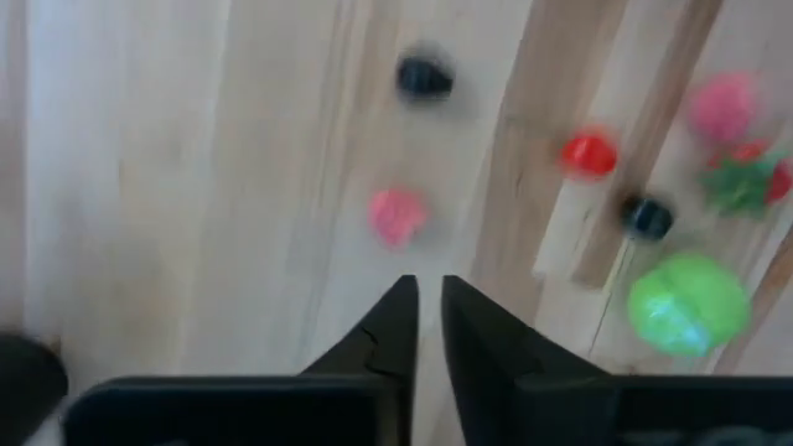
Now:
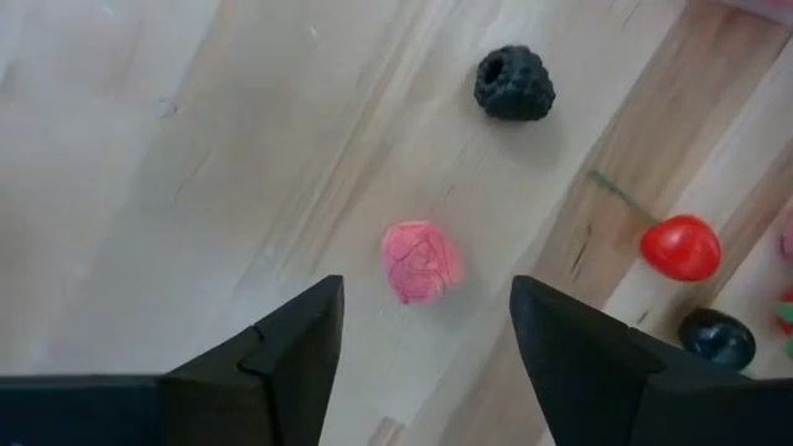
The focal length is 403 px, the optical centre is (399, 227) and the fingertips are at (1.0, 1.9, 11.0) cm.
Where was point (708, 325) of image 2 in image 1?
[635, 209]
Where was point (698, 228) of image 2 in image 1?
[595, 139]
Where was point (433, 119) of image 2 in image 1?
[380, 110]
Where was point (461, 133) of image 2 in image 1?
[402, 114]
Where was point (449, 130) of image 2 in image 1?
[393, 115]
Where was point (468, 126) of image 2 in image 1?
[406, 108]
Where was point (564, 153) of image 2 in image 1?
[482, 108]
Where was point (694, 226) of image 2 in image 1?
[592, 138]
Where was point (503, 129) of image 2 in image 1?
[431, 103]
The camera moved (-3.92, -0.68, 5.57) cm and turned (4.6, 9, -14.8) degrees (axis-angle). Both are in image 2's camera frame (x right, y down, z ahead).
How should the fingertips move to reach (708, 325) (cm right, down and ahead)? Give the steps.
Same point in image 1: (635, 209)
Lens distortion: small
With the camera's turn undone = (635, 209) rotated by (-4.6, -9, 14.8) degrees = (551, 290)
Disparity in x = 551 − 708 = -157 px
Pixels from centre = 551 − 399 = 152 px
Depth = (focal length × move right − pixels from centre × move ahead) ÷ disparity = (403 × (-3.92) − 152 × 5.57) ÷ (-157) = (-1579.76 − 846.64) ÷ (-157) = -2426.4 ÷ (-157) = 15.5 cm
Right of the camera = (x − centre x) × depth ÷ focal length = (708 − 399) × 15.5 ÷ 403 = 11.9 cm
Down from the camera = (y − centre y) × depth ÷ focal length = (325 − 227) × 15.5 ÷ 403 = 3.8 cm
From the fingertips = (right, down, depth) − fingertips = (11.9, 3.8, 15.5) − (1.0, 1.9, 11.0) = (10.9, 1.9, 4.5) cm
Between the fingers? no
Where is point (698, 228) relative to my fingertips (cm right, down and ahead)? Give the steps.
Same point in image 1: (595, 139)
Lens distortion: small
With the camera's turn undone = (595, 139) rotated by (-4.6, -9, 14.8) degrees = (531, 218)
Disparity in x = 531 − 698 = -167 px
Pixels from centre = 531 − 399 = 132 px
Depth = (focal length × move right − pixels from centre × move ahead) ÷ disparity = (403 × (-3.92) − 132 × 5.57) ÷ (-167) = (-1579.76 − 735.24) ÷ (-167) = -2315 ÷ (-167) = 13.9 cm
Right of the camera = (x − centre x) × depth ÷ focal length = (698 − 399) × 13.9 ÷ 403 = 10.3 cm
Down from the camera = (y − centre y) × depth ÷ focal length = (228 − 227) × 13.9 ÷ 403 = 0.0 cm
From the fingertips = (right, down, depth) − fingertips = (10.3, 0.0, 13.9) − (1.0, 1.9, 11.0) = (9.3, -1.9, 2.9) cm
Between the fingers? no
